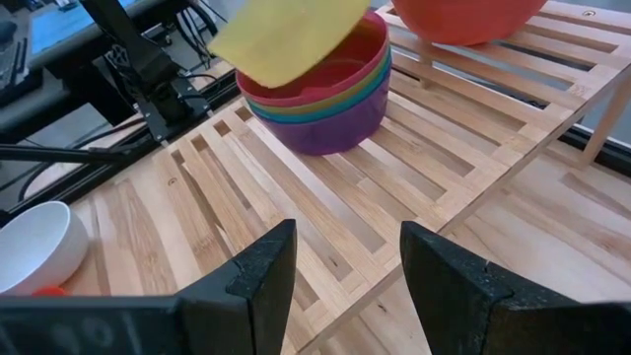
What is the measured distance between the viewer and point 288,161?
27.7 centimetres

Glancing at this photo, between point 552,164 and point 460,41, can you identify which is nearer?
point 460,41

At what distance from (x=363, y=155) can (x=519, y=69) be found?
0.498 ft

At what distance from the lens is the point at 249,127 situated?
323 millimetres

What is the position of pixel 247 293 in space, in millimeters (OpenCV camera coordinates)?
(-14, 22, 61)

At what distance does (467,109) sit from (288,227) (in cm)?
21.3

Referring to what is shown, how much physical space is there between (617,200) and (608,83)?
0.18 m

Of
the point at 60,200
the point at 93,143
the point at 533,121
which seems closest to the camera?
the point at 533,121

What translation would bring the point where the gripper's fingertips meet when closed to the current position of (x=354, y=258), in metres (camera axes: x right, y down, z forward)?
(0.010, 0.031, 0.094)

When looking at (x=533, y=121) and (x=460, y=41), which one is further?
(x=460, y=41)

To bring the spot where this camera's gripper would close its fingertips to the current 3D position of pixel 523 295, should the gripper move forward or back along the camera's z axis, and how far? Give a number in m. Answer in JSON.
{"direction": "back", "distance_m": 0.049}

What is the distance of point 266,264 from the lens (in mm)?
73

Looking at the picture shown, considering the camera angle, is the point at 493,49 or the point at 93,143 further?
the point at 93,143

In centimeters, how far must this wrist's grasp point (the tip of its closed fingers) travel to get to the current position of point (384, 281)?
9.9

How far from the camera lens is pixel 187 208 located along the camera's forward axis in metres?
0.28

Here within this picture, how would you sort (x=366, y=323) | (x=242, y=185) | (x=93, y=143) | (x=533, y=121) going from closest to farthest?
(x=533, y=121) < (x=242, y=185) < (x=366, y=323) < (x=93, y=143)

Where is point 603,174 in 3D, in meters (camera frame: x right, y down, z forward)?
(0.322, -0.007, 0.364)

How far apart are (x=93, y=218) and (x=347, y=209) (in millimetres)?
568

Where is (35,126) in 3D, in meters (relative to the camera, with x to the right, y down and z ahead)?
(-0.770, -0.144, 0.853)

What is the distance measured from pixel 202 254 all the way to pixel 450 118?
0.22m

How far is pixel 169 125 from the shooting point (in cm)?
65.2

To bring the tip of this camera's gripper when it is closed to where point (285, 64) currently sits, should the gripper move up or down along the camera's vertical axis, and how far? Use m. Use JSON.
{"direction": "up", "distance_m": 0.090}

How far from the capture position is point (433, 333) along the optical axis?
8.2cm

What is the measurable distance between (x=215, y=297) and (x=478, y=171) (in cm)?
20.4

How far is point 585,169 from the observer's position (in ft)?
1.23

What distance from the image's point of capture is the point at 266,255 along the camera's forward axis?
0.08 m

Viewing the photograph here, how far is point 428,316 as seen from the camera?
8.4 centimetres
